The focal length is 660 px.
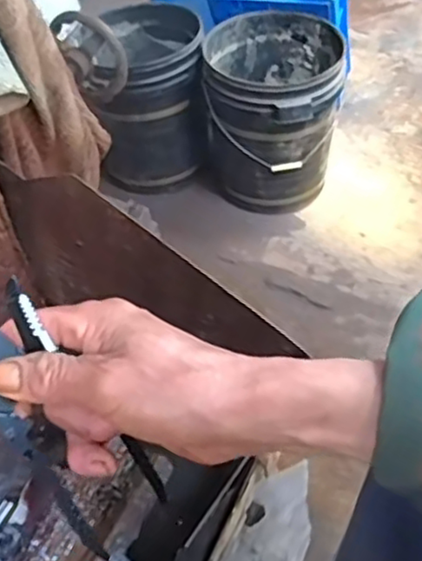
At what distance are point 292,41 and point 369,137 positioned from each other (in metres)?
0.46

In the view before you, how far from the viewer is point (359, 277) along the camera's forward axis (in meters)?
1.69

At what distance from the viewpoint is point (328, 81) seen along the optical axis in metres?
1.57

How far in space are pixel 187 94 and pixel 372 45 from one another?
107.2cm

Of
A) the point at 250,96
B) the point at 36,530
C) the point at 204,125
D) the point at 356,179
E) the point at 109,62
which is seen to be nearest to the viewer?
the point at 36,530

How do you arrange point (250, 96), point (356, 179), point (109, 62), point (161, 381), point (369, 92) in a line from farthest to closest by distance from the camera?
1. point (369, 92)
2. point (356, 179)
3. point (250, 96)
4. point (109, 62)
5. point (161, 381)

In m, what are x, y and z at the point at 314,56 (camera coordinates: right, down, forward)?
(0.287, -0.621, 1.834)

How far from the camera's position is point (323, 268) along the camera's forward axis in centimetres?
173.3

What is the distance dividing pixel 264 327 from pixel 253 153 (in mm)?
1281

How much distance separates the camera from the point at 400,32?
2.54 m

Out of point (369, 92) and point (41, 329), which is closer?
point (41, 329)

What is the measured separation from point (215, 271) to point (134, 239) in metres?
1.20

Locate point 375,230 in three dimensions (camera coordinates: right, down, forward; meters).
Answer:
(0.449, -0.138, 1.812)

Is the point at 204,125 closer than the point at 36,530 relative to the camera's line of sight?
No

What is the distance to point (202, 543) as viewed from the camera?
48.6 cm

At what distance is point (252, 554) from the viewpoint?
578 millimetres

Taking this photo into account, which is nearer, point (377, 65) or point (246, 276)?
point (246, 276)

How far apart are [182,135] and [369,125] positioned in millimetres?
695

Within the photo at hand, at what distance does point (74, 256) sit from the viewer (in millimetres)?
579

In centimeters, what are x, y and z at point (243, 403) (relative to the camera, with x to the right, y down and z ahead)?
(1.5, 5.6, 29.9)

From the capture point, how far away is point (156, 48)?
1962 millimetres

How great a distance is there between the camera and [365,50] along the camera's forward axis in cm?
248.2

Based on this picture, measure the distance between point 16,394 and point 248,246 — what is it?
1.48m
